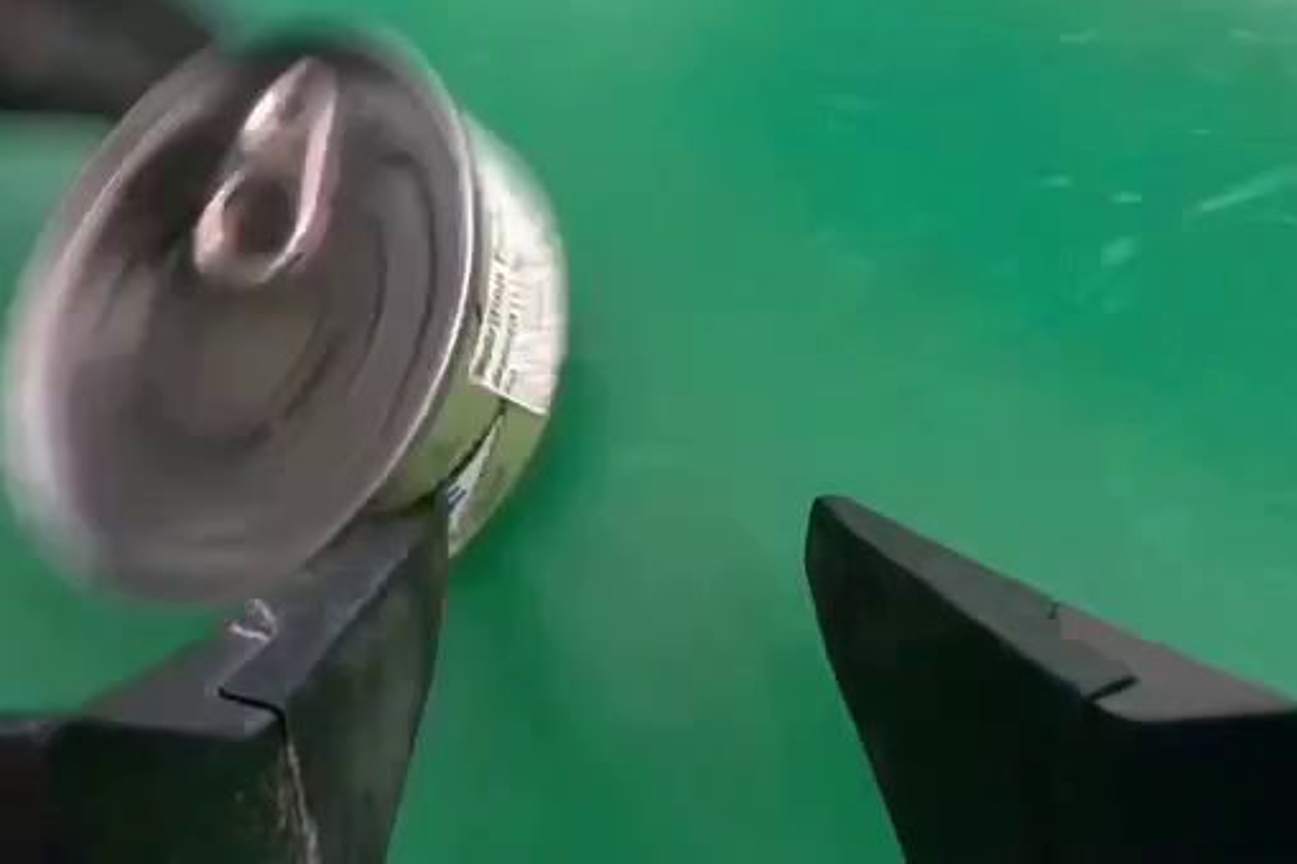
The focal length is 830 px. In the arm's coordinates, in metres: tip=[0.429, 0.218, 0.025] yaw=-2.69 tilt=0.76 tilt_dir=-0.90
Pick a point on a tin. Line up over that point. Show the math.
Tin: pixel (482, 467)
Going straight down, the gripper lands at: (671, 590)
Error right in the image: about -0.024 m
Error up in the image: about 0.013 m
Image right, in the arm's axes = (cos(yaw), sin(yaw)) = (cos(-2.69), sin(-2.69)) = (-0.900, -0.436)
Image up, in the arm's axes = (-sin(yaw), cos(yaw)) = (0.436, -0.900)
Move = error right * image right + error up * image up = -0.024 * (-0.900, -0.436) + 0.013 * (0.436, -0.900) = (0.027, -0.001) m
Target = tip + move = (0.429, 0.218) + (0.027, -0.001) = (0.456, 0.217) m
Length of the move = sqrt(0.027^2 + (-0.001)^2) = 0.027 m
Lined up before moving (within 0.02 m)? 0.027 >= 0.02, so no
